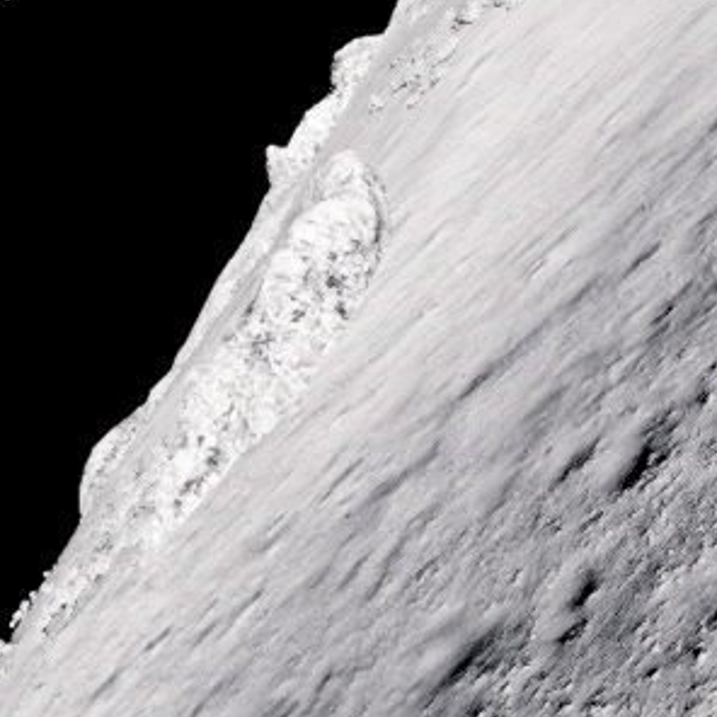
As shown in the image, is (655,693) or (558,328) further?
(558,328)

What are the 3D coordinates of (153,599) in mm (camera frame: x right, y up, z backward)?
(-5040, -6002, -18684)

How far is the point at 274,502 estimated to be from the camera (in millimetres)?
16547

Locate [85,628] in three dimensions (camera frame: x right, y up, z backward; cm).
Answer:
(-772, -772, -2146)

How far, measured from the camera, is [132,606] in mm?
19695

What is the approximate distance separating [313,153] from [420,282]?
1090 inches

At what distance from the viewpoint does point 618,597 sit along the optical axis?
18.1 ft

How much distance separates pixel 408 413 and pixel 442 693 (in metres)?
7.79

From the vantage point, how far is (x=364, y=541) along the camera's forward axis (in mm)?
11132

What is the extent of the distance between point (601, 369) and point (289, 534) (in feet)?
24.7

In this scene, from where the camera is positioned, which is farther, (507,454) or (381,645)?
(507,454)

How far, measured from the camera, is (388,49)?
44752 millimetres

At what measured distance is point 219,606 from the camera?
1468cm

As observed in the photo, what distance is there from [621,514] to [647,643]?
5.36 ft

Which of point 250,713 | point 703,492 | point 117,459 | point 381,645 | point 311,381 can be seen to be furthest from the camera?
point 117,459

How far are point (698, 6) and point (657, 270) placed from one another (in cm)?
1131

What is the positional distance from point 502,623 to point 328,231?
16479mm

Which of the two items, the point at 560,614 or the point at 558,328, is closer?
the point at 560,614

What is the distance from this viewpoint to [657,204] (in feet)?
38.9

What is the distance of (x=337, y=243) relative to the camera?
2201cm

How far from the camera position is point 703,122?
13.1 metres

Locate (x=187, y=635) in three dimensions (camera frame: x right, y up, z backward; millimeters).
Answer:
(-3415, -5578, -14982)

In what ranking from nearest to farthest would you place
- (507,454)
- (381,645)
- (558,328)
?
(381,645)
(507,454)
(558,328)
